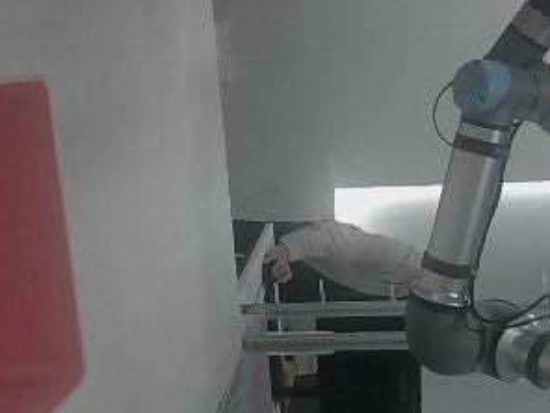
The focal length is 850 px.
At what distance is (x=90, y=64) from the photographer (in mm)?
1024

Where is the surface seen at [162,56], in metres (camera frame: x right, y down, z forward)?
(-0.170, -0.227, 1.329)

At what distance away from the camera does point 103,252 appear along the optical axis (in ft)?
3.387

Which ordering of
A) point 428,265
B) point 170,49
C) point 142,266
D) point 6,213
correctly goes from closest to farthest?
point 6,213, point 142,266, point 428,265, point 170,49

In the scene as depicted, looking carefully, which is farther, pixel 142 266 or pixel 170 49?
pixel 170 49

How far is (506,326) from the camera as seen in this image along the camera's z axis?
1.302 m

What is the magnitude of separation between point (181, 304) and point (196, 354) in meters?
0.123

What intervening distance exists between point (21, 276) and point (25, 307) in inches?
1.02

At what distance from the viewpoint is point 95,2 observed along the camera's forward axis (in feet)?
3.465

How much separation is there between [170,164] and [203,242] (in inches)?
9.16

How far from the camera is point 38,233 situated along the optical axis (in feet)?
2.184

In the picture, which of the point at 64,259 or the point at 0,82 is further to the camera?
the point at 64,259

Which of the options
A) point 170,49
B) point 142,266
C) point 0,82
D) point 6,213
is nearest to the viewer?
point 0,82

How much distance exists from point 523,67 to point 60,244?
819 millimetres

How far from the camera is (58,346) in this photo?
68.2cm

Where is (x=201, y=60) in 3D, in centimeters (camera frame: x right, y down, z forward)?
(-13.2, -26.2, 157.1)

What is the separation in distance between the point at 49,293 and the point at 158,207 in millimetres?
598

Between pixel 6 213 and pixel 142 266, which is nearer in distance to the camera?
pixel 6 213

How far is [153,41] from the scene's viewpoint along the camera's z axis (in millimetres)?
1288

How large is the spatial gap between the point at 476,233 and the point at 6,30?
720mm

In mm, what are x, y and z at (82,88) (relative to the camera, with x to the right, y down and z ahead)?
(-219, -134, 1000)

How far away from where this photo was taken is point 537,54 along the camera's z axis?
4.301ft

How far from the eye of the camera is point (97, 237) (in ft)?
3.350
